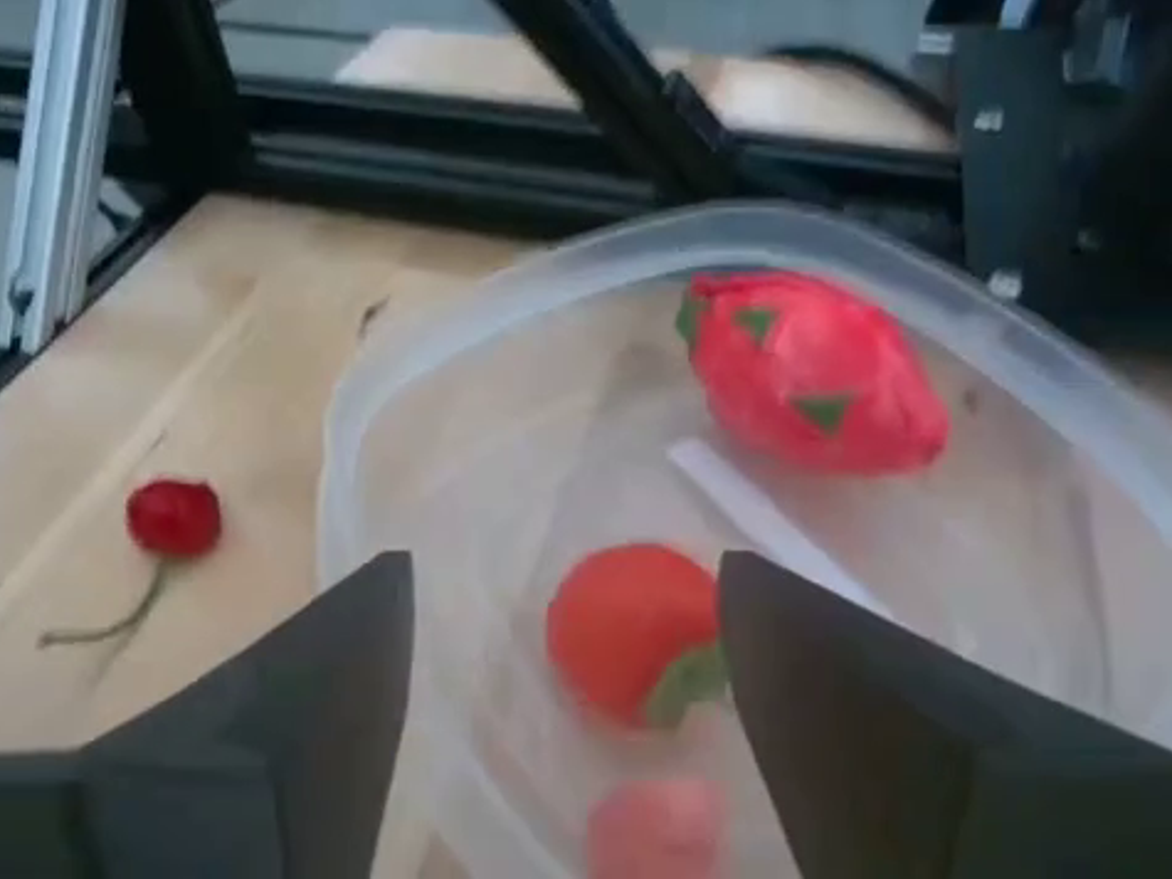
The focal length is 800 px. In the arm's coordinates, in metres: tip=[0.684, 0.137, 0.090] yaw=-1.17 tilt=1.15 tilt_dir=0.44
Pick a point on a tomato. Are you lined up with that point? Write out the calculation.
Tomato: pixel (630, 623)
Where the gripper would land if it went straight down: (577, 819)
Gap right in the image ≈ 0.012 m
Gap up in the image ≈ 0.026 m
Image right, in the arm's axes = (cos(yaw), sin(yaw)) = (cos(-1.17), sin(-1.17)) = (0.390, -0.921)
Image up, in the arm's axes = (-sin(yaw), cos(yaw)) = (0.921, 0.390)
Move = gap right × image right + gap up × image up = 0.012 × (0.390, -0.921) + 0.026 × (0.921, 0.390) = (0.029, -0.001) m
Target = tip + move = (0.684, 0.137) + (0.029, -0.001) = (0.713, 0.136) m
Length of the move = √(0.029² + (-0.001)²) = 0.029 m
Lined up (within 0.02 m)? 0.029 ≥ 0.02, so no
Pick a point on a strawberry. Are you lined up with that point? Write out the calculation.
Strawberry: pixel (810, 371)
Where the gripper would land if it went straight down: (577, 819)
Gap right in the image ≈ 0.063 m
Gap up in the image ≈ 0.089 m
Image right, in the arm's axes = (cos(yaw), sin(yaw)) = (cos(-1.17), sin(-1.17)) = (0.390, -0.921)
Image up, in the arm's axes = (-sin(yaw), cos(yaw)) = (0.921, 0.390)
Move = gap right × image right + gap up × image up = 0.063 × (0.390, -0.921) + 0.089 × (0.921, 0.390) = (0.107, -0.023) m
Target = tip + move = (0.684, 0.137) + (0.107, -0.023) = (0.791, 0.114) m
Length of the move = √(0.107² + (-0.023)²) = 0.109 m
Lined up (within 0.02 m)? 0.109 ≥ 0.02, so no
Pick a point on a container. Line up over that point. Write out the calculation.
Container: pixel (1101, 487)
Where the gripper would land if it went straight down: (577, 819)
Gap right in the image ≈ 0.154 m
Gap up in the image ≈ 0.087 m
Image right, in the arm's axes = (cos(yaw), sin(yaw)) = (cos(-1.17), sin(-1.17)) = (0.390, -0.921)
Image up, in the arm's axes = (-sin(yaw), cos(yaw)) = (0.921, 0.390)
Move = gap right × image right + gap up × image up = 0.154 × (0.390, -0.921) + 0.087 × (0.921, 0.390) = (0.140, -0.108) m
Target = tip + move = (0.684, 0.137) + (0.140, -0.108) = (0.824, 0.029) m
Length of the move = √(0.140² + (-0.108)²) = 0.177 m
Lined up before the move (within 0.02 m)? 0.177 ≥ 0.02, so no
